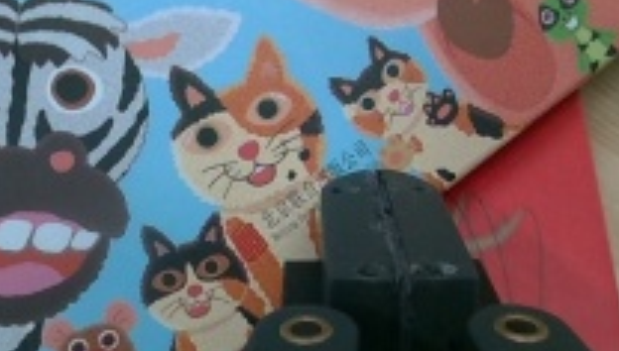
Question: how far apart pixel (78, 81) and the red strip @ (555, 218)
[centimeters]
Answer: Close to 8.7 cm.

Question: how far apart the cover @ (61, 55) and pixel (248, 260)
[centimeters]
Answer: Close to 4.9 cm.

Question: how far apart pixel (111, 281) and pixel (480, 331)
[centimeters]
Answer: Close to 6.6 cm.

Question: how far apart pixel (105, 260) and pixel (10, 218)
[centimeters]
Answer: Close to 1.7 cm.

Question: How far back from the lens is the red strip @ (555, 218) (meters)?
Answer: It's roughly 0.116 m from the lens.

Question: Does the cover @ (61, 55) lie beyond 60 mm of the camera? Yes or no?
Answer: yes

